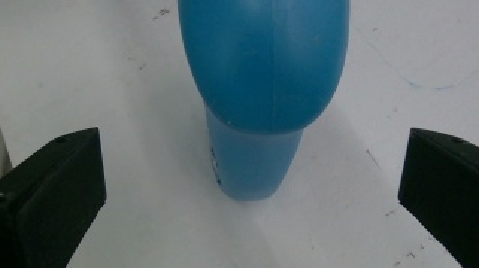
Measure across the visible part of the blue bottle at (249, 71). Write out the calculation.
Actual size ≈ 4.3 cm
Edge pixels: (191, 71), (340, 71)
Size in pixels = 340 − 191 = 149 px
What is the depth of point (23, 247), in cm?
6.0
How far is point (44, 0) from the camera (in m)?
0.307
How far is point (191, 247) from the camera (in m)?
0.219
